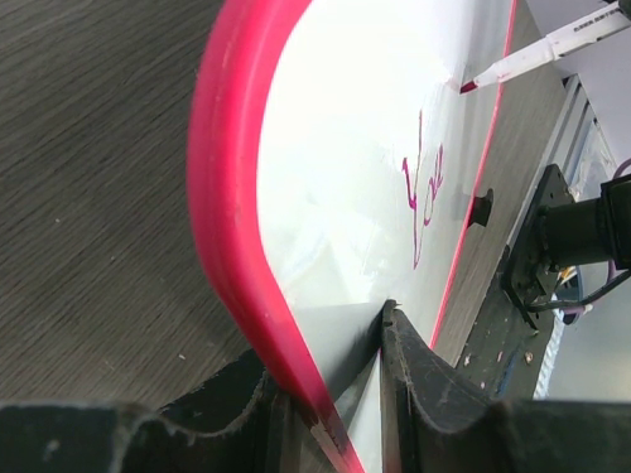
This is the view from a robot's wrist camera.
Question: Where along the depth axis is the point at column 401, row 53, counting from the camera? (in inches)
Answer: 4

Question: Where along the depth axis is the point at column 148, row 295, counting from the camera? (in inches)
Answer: 9

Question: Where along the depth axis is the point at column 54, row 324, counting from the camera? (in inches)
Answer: 8

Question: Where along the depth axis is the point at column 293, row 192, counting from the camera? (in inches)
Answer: 3

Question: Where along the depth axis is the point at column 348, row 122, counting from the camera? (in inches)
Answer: 4

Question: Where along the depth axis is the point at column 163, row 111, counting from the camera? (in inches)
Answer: 10

